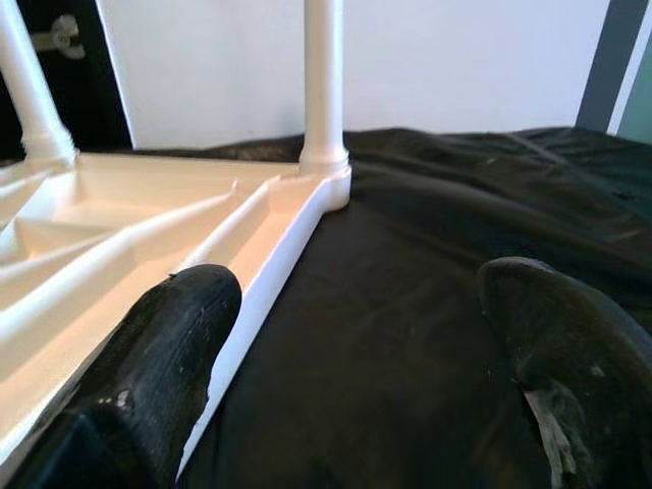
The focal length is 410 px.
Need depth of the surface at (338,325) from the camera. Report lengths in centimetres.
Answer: It's about 28.3 centimetres away.
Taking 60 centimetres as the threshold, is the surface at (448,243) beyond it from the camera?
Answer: No.
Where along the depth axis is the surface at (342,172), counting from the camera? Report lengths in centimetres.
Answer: Maybe 44.8 centimetres.
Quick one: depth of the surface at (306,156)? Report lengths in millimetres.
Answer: It's roughly 451 millimetres from the lens.
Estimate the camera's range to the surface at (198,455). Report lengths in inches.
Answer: About 7.6 inches from the camera.
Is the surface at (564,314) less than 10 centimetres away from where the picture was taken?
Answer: Yes.
